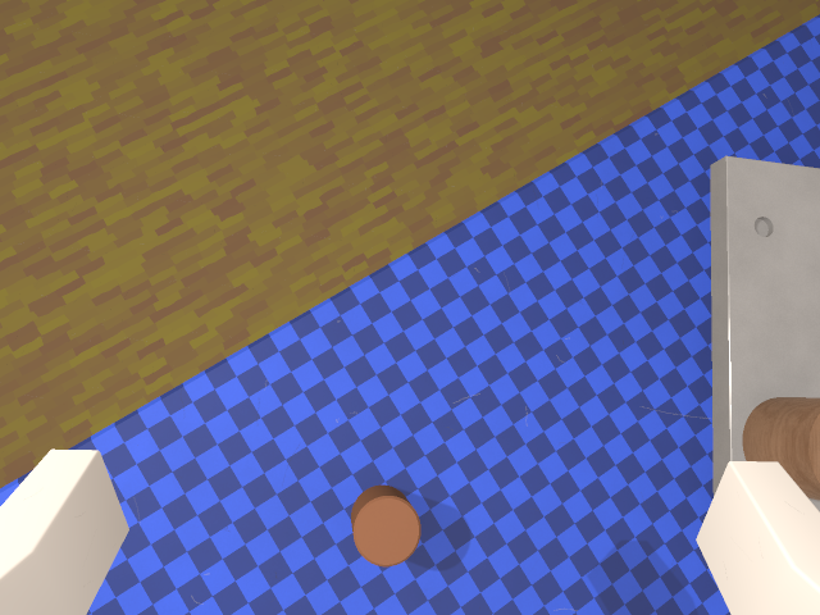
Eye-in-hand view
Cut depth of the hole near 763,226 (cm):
0.4 cm
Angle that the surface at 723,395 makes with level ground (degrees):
89°
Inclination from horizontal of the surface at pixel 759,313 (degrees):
0°
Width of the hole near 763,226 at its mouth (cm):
1.1 cm
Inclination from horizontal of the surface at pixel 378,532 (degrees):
0°
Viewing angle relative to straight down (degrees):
11°
